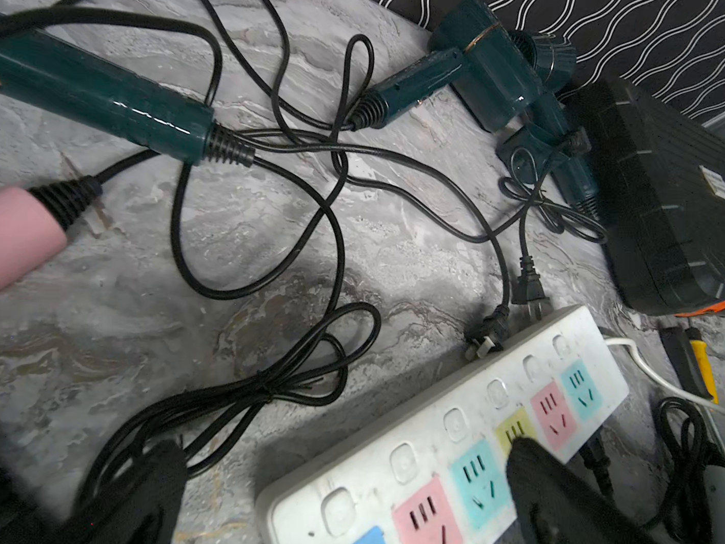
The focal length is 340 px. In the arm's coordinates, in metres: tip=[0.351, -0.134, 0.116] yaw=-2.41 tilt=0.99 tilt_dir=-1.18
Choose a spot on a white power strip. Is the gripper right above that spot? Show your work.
White power strip: at (388, 516)
Where the gripper would land: (257, 450)
Gap right in the picture ≈ 0.060 m
Gap up in the picture ≈ -0.027 m
Picture right, in the arm's axes = (cos(yaw), sin(yaw)) = (cos(-2.41), sin(-2.41)) = (-0.744, -0.668)
Picture up, in the arm's axes = (-sin(yaw), cos(yaw)) = (0.668, -0.744)
Move = gap right * picture right + gap up * picture up = 0.060 * (-0.744, -0.668) + (-0.027) * (0.668, -0.744) = (-0.063, -0.020) m
Target = tip + move = (0.351, -0.134) + (-0.063, -0.020) = (0.288, -0.154) m
Length of the move = sqrt((-0.063)^2 + (-0.020)^2) = 0.066 m
Lined up (within 0.02 m)? 0.066 >= 0.02, so no
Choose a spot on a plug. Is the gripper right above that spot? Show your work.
Plug: at (484, 336)
Where the gripper would land: (257, 450)
Gap right in the picture ≈ 0.154 m
Gap up in the picture ≈ 0.068 m
Picture right, in the arm's axes = (cos(yaw), sin(yaw)) = (cos(-2.41), sin(-2.41)) = (-0.744, -0.668)
Picture up, in the arm's axes = (-sin(yaw), cos(yaw)) = (0.668, -0.744)
Move = gap right * picture right + gap up * picture up = 0.154 * (-0.744, -0.668) + 0.068 * (0.668, -0.744) = (-0.069, -0.153) m
Target = tip + move = (0.351, -0.134) + (-0.069, -0.153) = (0.282, -0.287) m
Length of the move = sqrt((-0.069)^2 + (-0.153)^2) = 0.168 m
Lined up (within 0.02 m)? 0.168 >= 0.02, so no
